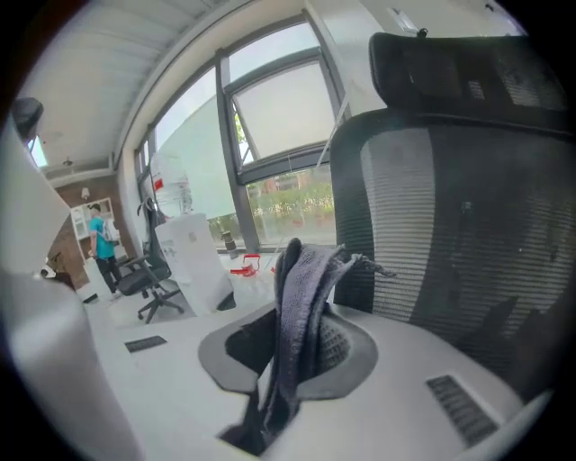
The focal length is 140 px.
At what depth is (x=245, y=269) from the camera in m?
0.736

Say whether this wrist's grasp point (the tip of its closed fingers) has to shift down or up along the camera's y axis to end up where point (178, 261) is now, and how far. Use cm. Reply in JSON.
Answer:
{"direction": "down", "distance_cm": 13.9}

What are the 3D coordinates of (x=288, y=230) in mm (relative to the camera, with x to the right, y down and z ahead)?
(-32, -12, 1186)

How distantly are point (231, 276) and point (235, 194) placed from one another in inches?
27.77

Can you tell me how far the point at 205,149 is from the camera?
1.107 m

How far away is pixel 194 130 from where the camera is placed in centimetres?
107.4

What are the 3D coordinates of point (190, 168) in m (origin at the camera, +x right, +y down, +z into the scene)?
(-1.139, -0.712, 1.246)

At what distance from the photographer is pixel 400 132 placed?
0.126m

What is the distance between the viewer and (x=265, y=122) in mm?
951

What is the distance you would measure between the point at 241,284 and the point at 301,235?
62.2 cm

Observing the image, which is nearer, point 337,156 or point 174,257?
point 337,156

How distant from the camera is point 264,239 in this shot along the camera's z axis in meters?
1.288

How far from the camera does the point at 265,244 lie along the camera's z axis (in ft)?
4.211

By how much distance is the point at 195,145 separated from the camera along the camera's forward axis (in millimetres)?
1130

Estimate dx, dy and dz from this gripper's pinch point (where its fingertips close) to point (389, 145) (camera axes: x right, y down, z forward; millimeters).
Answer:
(139, -171, 38)

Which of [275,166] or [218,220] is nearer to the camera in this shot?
[275,166]

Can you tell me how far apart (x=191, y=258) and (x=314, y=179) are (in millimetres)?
1027

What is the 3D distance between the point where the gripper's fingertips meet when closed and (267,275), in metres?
0.695

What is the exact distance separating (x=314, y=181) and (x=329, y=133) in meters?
0.386

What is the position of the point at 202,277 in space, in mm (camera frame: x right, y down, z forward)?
(-638, 325, 854)

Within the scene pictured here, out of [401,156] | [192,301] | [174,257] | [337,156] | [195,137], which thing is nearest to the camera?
[401,156]

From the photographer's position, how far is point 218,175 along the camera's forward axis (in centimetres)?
116.0

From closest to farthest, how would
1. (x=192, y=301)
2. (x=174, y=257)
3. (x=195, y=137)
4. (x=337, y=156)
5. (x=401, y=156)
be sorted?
1. (x=401, y=156)
2. (x=337, y=156)
3. (x=174, y=257)
4. (x=192, y=301)
5. (x=195, y=137)

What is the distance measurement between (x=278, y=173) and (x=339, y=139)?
2.806 feet

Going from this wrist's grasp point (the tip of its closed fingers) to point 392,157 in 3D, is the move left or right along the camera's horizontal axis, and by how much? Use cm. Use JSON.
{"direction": "right", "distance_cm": 14.0}

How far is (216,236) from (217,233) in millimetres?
45

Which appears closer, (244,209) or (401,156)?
(401,156)
